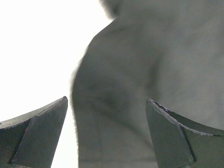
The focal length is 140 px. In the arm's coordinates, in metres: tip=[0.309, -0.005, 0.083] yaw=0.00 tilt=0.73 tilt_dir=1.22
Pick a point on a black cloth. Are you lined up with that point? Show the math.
Black cloth: at (119, 77)
Where the gripper would land, going straight down: (94, 87)
Error right in the image ≈ 0.039 m
Error up in the image ≈ 0.016 m
Image right, in the arm's axes = (cos(yaw), sin(yaw)) = (cos(0.00), sin(0.00)) = (1.000, 0.000)
Image up, in the arm's axes = (-sin(yaw), cos(yaw)) = (0.000, 1.000)
Move = error right · image right + error up · image up = 0.039 · (1.000, 0.000) + 0.016 · (0.000, 1.000) = (0.039, 0.016) m
Goal = tip + move = (0.309, -0.005) + (0.039, 0.016) = (0.348, 0.011) m
Length of the move = √(0.039² + 0.016²) = 0.042 m
Lined up (within 0.02 m)? 0.042 ≥ 0.02, so no
